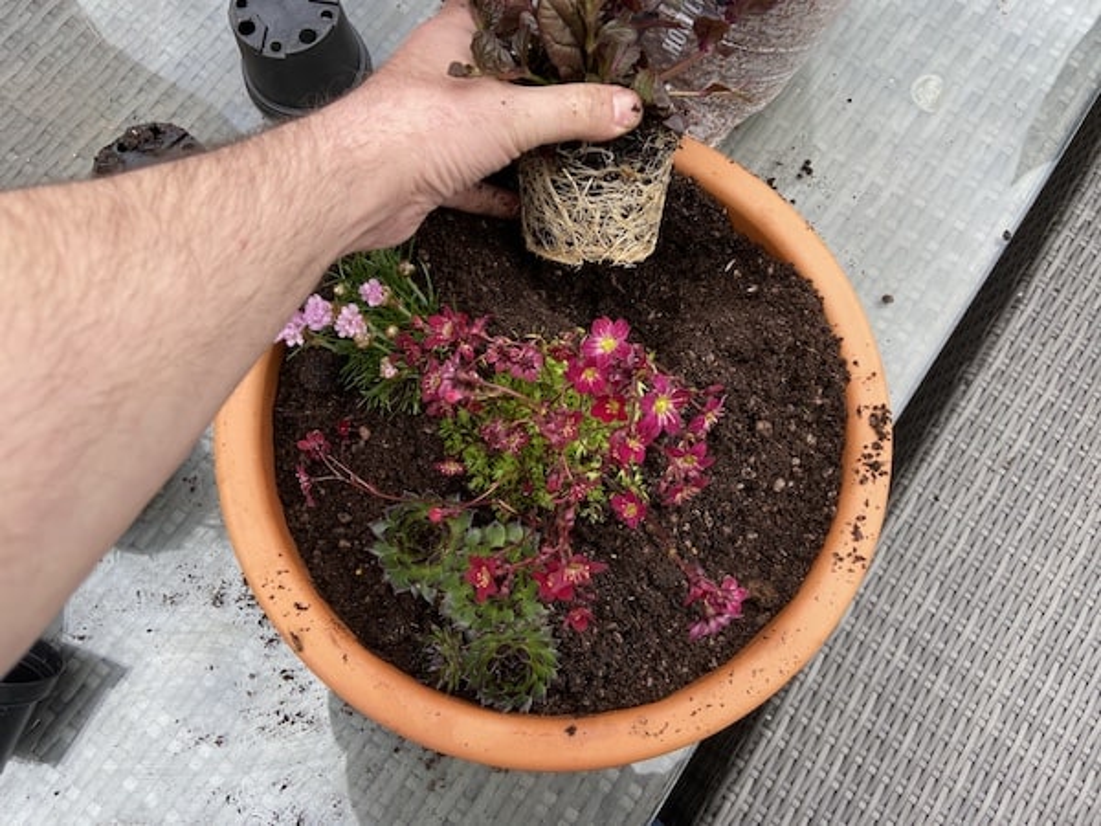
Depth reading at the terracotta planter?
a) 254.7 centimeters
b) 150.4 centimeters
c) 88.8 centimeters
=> c)
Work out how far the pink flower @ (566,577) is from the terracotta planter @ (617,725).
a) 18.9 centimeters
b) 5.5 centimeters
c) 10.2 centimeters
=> c)
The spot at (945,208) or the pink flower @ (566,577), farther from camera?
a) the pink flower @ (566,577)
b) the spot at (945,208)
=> b)
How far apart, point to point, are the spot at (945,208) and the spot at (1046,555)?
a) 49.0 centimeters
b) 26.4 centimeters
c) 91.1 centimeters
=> b)
